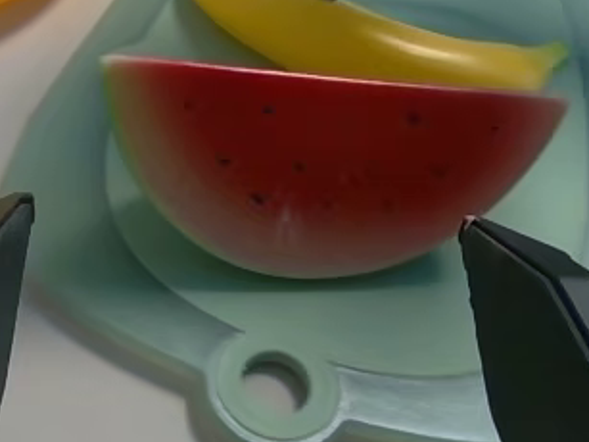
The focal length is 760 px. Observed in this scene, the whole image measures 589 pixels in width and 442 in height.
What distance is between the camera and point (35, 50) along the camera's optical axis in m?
0.280

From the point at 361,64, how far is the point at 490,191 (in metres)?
0.092

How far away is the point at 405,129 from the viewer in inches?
7.93

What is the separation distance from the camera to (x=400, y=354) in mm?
212

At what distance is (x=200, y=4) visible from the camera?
0.313 m

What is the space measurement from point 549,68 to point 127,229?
0.186 meters

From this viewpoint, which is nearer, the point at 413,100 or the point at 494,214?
the point at 413,100

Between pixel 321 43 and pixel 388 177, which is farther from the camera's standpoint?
pixel 321 43

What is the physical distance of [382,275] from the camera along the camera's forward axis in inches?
9.09

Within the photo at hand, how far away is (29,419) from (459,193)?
0.128 meters

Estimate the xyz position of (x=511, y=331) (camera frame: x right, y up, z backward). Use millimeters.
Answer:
(31, -16, -114)

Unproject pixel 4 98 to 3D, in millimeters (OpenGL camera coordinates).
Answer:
(-103, 44, -259)

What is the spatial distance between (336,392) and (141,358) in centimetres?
5.2

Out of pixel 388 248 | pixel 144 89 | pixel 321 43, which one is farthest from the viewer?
pixel 321 43

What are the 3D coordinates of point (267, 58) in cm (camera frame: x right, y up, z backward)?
(-1.1, 6.5, -30.1)

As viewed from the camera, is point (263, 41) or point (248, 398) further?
point (263, 41)

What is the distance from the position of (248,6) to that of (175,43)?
1.29 inches

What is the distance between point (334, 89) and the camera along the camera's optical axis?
192 millimetres

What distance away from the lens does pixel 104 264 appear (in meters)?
0.216

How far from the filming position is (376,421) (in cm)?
19.6

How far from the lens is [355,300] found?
0.222 metres

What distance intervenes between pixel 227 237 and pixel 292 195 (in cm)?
2.1

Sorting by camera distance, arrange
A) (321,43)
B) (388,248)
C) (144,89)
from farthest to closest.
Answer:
1. (321,43)
2. (388,248)
3. (144,89)
